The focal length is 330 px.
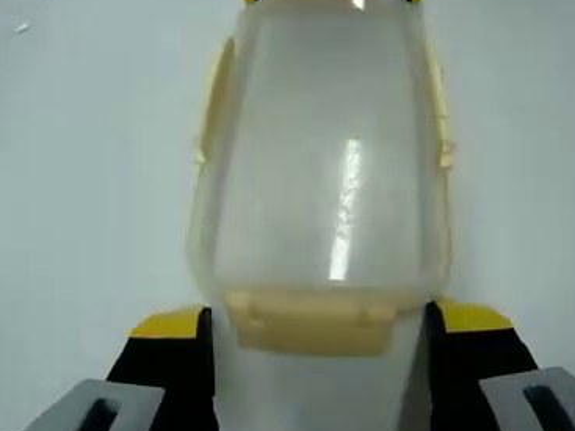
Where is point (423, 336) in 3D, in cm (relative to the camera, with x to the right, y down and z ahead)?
(5.4, 5.2, 12.4)

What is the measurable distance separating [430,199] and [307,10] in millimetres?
138

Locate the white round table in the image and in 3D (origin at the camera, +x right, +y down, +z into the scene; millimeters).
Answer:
(47, 184), at (-158, -12, 177)

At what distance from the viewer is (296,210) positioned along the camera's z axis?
5.79 inches

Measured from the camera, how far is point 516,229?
12.8 cm

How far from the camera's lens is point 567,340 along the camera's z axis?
0.355 feet

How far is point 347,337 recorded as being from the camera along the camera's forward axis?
0.403 feet

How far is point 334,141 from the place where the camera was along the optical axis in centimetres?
15.3

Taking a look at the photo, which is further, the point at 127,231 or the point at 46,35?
the point at 46,35

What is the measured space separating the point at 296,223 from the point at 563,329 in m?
0.139

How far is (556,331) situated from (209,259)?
16.6cm

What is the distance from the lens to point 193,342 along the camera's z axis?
9.0 cm

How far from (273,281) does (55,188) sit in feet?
0.495

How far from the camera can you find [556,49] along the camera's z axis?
0.479 ft

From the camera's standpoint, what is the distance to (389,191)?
0.468 ft

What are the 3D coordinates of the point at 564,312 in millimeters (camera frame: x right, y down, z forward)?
(127, 54, 112)

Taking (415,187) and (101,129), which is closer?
(415,187)

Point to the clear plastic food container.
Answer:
(328, 159)
